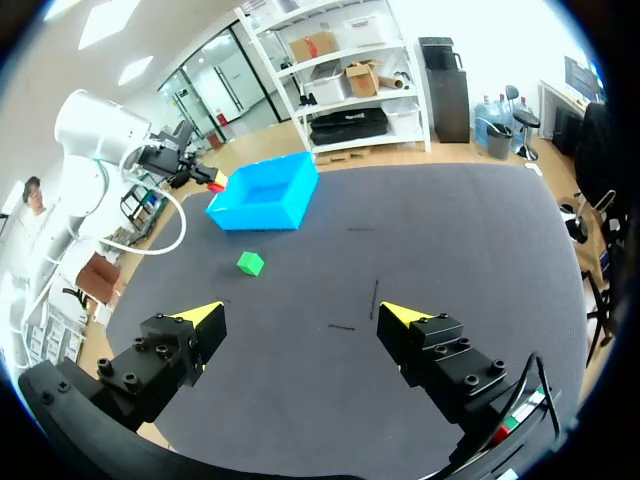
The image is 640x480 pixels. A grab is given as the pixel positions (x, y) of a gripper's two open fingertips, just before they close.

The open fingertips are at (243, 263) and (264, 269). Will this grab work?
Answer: Yes

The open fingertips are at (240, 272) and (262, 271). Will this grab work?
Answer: Yes

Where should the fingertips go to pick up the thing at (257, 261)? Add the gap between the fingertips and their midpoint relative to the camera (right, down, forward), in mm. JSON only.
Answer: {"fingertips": [[246, 281], [260, 252]], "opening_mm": 64, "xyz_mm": [-99, 61, 372]}

